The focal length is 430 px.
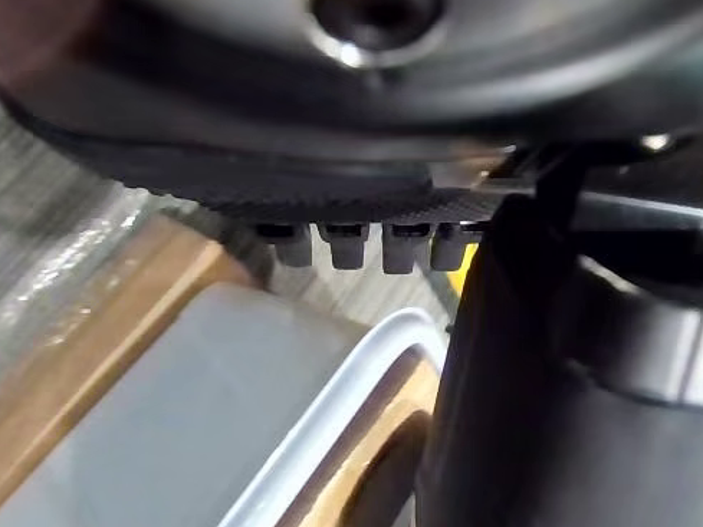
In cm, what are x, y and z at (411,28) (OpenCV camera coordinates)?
(0.6, -2.3, 4.5)

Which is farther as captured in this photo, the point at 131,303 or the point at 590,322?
the point at 131,303

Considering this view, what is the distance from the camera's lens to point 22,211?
56.9cm

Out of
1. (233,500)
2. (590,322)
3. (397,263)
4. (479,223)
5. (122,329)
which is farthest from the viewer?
(122,329)

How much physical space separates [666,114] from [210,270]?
1.704 ft

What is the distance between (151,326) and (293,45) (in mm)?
524

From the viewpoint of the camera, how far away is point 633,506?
0.138ft

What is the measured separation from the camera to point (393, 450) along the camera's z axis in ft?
1.050

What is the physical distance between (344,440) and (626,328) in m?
0.310

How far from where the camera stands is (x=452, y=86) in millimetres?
46

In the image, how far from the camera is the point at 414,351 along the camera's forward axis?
1.129 feet

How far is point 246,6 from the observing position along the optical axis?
0.145 ft

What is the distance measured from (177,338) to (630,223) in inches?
18.91

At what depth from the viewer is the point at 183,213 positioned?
61.7 centimetres

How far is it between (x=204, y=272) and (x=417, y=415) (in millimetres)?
312

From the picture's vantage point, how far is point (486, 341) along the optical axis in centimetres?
5.3

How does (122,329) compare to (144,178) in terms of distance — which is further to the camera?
(122,329)

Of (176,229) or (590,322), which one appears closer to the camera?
(590,322)

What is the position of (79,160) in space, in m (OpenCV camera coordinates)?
(-0.040, -0.015, 0.066)

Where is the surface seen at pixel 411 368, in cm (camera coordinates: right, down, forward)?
(4.9, 8.6, 33.9)

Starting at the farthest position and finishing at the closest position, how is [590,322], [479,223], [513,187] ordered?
[479,223] → [513,187] → [590,322]

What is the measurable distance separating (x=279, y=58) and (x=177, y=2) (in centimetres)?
1.0

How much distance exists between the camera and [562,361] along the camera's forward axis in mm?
42
